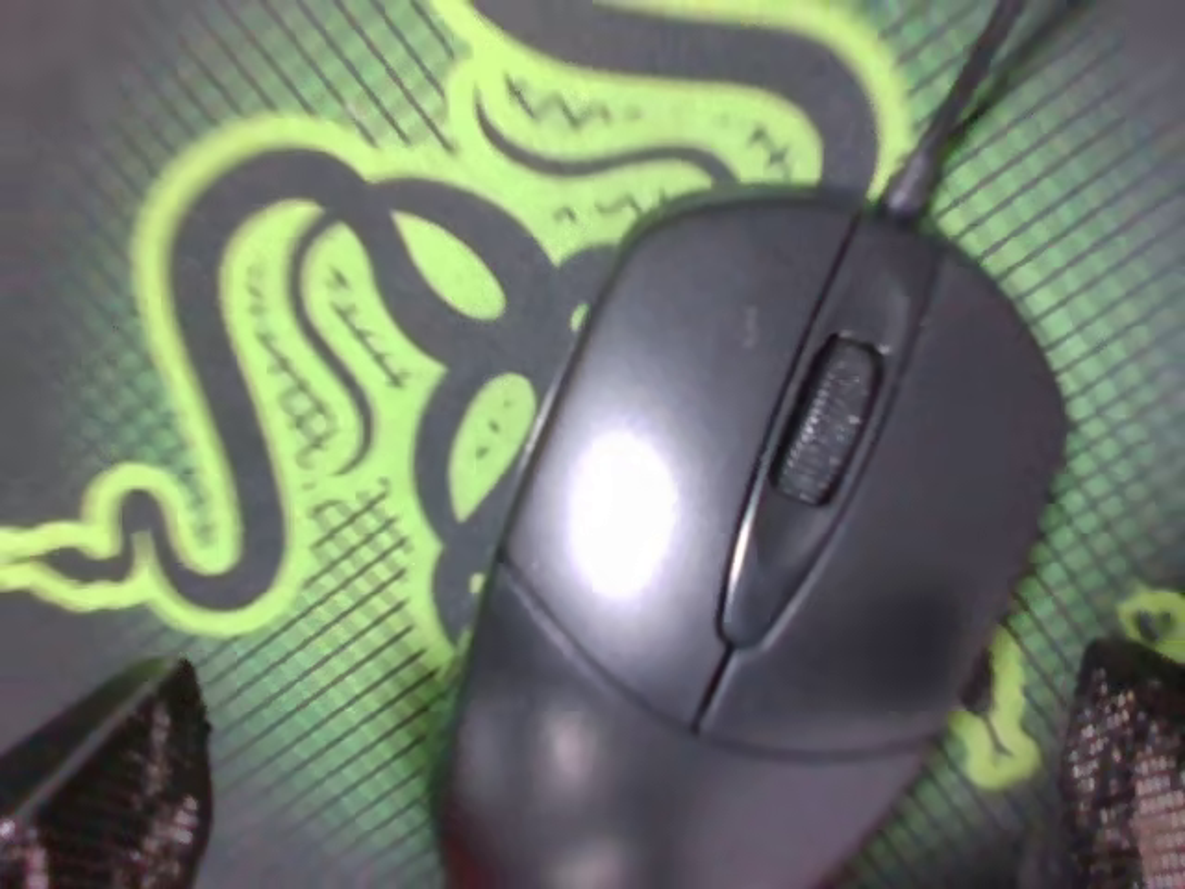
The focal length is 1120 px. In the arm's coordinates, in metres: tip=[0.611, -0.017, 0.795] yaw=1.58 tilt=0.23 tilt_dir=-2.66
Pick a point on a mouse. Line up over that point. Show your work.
Mouse: pixel (791, 458)
Spot straight below the gripper: (623, 695)
Offset right in the picture: about 0.017 m
Offset up in the picture: about 0.027 m
Picture right, in the arm's axes = (cos(yaw), sin(yaw)) = (cos(1.58), sin(1.58)) = (-0.009, 1.000)
Picture up, in the arm's axes = (-sin(yaw), cos(yaw)) = (-1.000, -0.009)
Move = offset right * picture right + offset up * picture up = 0.017 * (-0.009, 1.000) + 0.027 * (-1.000, -0.009) = (-0.027, 0.017) m
Goal = tip + move = (0.611, -0.017) + (-0.027, 0.017) = (0.584, 0.000) m
Distance to move = sqrt((-0.027)^2 + 0.017^2) = 0.032 m
Lined up before the move (within 0.02 m)? 0.032 >= 0.02, so no
